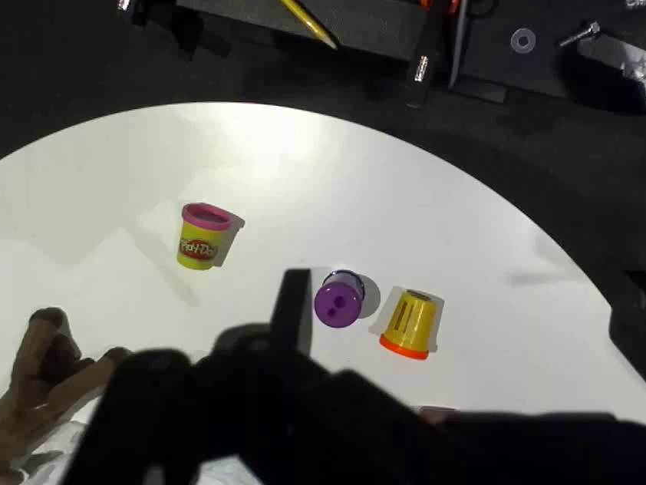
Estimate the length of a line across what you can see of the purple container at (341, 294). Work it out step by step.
Real size ~ 4.3 cm
Opposite edges: (319, 288), (360, 309)
Apparent size = sqrt((360 - 319)**2 + (309 - 288)**2) = 46 px
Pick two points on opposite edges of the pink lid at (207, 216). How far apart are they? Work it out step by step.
Real size ~ 5.1 cm
Opposite edges: (183, 210), (231, 222)
Apparent size = sqrt((231 - 183)**2 + (222 - 210)**2) = 49 px
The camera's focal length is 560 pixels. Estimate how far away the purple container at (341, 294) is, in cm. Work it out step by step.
Depth = focal length * real size / apparent size = 560 * 4.3 / 46 = 52.3 cm
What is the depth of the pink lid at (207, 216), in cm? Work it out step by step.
Depth = focal length * real size / apparent size = 560 * 5.1 / 49 = 58.3 cm
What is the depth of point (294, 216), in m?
0.585
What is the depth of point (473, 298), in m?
0.579
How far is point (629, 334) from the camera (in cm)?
15.4
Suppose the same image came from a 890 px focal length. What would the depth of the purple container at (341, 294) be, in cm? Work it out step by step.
Depth = focal length * real size / apparent size = 890 * 4.3 / 46 = 83.2 cm
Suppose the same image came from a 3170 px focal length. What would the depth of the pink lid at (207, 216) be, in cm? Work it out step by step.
Depth = focal length * real size / apparent size = 3170 * 5.1 / 49 = 329.9 cm
